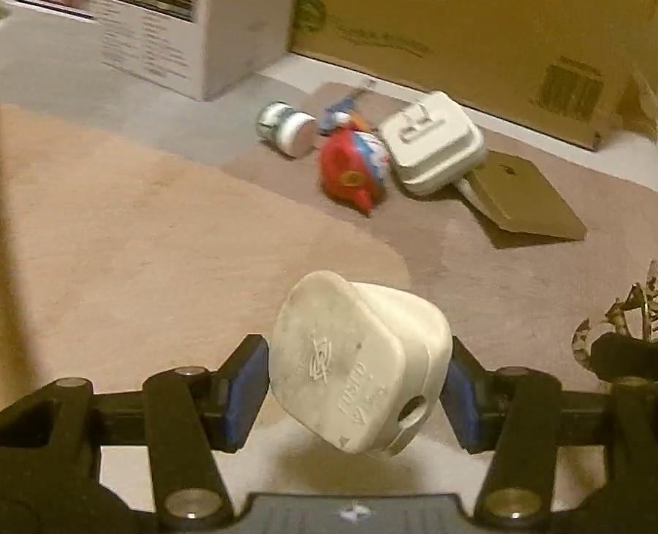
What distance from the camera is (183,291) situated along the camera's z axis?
27.7 centimetres

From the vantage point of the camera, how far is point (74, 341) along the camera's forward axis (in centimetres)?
24.2

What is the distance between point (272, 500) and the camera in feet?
0.21

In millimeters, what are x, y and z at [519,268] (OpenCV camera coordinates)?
(121, 2, 333)

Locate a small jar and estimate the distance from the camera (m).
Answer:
(289, 125), 0.358 m

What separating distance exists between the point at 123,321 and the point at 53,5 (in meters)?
0.45

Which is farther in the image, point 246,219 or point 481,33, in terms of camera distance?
point 481,33

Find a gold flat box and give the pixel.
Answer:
(526,198)

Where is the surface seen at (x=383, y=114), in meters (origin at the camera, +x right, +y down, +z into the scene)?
(0.045, -0.127, 0.441)

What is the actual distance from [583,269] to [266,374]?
277 mm

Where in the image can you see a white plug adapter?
[362, 362]

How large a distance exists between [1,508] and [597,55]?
48.7cm

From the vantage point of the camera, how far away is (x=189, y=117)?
394mm

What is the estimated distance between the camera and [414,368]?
0.404ft

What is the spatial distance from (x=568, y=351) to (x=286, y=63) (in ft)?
1.18

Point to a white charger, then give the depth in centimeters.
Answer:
(431, 139), 34.9 centimeters

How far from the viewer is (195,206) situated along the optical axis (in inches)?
12.80

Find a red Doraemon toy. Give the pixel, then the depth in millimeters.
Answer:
(351,172), 329 millimeters

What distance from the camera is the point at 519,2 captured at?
39.7 centimetres

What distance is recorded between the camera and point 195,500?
0.07m

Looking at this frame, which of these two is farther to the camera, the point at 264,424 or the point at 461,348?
the point at 264,424

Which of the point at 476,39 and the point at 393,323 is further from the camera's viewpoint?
the point at 476,39
